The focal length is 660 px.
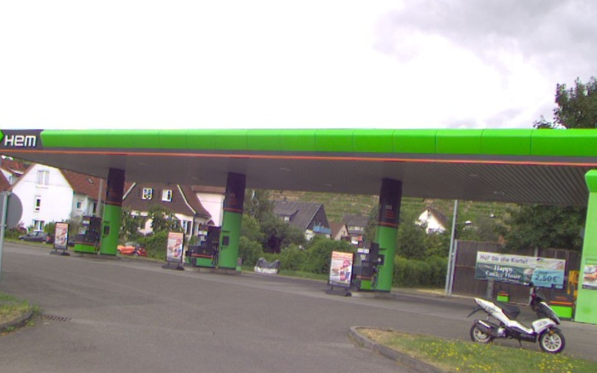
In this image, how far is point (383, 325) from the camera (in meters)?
14.9

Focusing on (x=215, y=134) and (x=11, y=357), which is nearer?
(x=11, y=357)

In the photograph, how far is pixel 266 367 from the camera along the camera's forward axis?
29.3 feet

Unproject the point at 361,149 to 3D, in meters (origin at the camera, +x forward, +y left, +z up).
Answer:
(22.80, -2.08, 1.14)

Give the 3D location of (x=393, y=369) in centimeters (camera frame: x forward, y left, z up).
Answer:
(974, -141, -262)

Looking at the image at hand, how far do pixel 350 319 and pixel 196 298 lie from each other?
387cm

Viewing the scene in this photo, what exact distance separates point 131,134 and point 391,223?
11.2 m

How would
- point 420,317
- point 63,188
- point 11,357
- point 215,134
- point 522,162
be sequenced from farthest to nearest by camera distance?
point 63,188, point 215,134, point 522,162, point 420,317, point 11,357

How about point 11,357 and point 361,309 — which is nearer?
point 11,357

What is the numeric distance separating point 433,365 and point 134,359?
4388 mm

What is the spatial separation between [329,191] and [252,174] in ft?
16.1

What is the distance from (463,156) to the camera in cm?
2119

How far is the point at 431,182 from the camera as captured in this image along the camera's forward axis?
26.2 meters

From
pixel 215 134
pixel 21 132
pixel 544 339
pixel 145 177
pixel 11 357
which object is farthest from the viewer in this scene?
pixel 145 177

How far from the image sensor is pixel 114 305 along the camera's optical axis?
1335 cm

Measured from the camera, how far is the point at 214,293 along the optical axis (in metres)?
18.1

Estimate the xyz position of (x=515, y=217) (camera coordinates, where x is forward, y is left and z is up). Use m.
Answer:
(42.35, -13.43, -1.90)

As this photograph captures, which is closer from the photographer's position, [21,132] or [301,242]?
[21,132]

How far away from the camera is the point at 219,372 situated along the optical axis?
326 inches

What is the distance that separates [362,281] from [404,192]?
7.13m

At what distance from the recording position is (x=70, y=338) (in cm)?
931

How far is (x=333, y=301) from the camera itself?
19.3 meters

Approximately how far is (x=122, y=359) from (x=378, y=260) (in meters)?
18.9
